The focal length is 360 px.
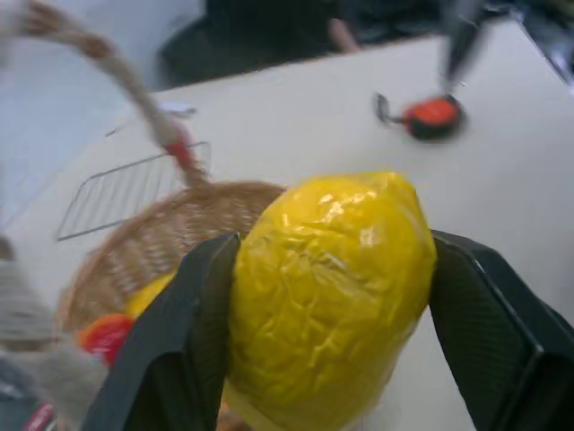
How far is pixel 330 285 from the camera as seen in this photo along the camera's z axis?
0.073 metres

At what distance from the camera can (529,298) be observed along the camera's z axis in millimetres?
64

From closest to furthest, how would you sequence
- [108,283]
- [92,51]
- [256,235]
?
[256,235] < [92,51] < [108,283]

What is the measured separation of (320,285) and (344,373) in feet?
0.064

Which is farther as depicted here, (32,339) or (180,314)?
(32,339)

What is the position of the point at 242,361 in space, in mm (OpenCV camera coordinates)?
(-10, 32, 78)

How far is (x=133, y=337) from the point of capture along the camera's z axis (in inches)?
2.41

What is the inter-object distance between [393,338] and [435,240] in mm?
28

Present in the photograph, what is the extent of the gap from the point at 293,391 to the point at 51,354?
90mm

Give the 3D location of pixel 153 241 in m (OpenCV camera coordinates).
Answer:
(-0.116, 0.021, 0.308)

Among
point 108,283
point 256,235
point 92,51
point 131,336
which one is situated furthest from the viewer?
point 108,283

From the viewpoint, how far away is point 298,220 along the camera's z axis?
3.14 inches

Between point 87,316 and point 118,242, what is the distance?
0.064m

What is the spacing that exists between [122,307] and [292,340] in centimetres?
25.5

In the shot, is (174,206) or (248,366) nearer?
(248,366)

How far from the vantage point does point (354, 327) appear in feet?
0.237

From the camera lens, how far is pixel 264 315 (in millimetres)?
76

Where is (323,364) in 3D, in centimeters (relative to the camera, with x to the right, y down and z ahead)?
(0.7, 3.0, 7.3)

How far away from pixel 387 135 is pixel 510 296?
448mm

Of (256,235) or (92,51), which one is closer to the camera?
(256,235)

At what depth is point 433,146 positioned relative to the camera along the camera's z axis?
43.9cm

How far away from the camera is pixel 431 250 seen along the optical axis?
0.276 feet

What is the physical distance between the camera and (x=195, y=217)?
31.5 centimetres
